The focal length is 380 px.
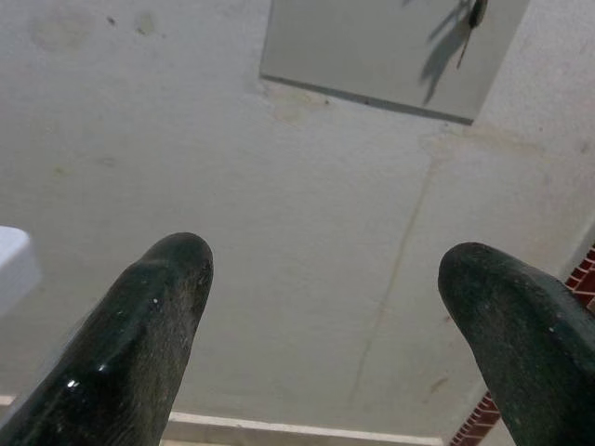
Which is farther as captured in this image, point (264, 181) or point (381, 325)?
point (381, 325)

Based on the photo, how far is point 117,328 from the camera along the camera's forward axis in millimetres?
61

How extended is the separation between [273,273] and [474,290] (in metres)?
0.57

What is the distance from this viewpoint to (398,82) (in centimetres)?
49.1

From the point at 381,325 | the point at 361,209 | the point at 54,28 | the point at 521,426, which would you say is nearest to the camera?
the point at 521,426

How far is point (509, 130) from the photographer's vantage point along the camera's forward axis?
531mm

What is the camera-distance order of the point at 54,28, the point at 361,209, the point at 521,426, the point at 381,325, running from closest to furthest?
the point at 521,426 < the point at 54,28 < the point at 361,209 < the point at 381,325

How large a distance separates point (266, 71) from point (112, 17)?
18.9cm

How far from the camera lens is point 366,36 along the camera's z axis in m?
0.46

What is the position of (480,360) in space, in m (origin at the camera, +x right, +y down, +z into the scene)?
(0.040, 0.030, 0.087)

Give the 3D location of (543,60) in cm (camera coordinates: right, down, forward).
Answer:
(30.2, -21.1, 48.5)

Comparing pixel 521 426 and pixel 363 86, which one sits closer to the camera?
pixel 521 426

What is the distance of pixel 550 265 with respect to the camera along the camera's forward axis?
2.161 ft

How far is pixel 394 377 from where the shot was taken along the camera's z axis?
80.9 cm

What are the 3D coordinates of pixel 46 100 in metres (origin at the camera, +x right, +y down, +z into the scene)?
(-0.340, -0.165, 0.495)

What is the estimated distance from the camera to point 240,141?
53.1 cm

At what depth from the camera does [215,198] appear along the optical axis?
575 millimetres

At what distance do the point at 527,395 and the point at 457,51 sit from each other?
49.5cm

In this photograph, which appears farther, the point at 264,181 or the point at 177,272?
the point at 264,181

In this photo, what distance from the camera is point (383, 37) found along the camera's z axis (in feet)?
1.51

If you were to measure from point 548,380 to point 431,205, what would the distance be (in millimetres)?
552

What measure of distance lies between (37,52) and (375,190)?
476 millimetres

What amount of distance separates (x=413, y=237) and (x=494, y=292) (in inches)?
21.97
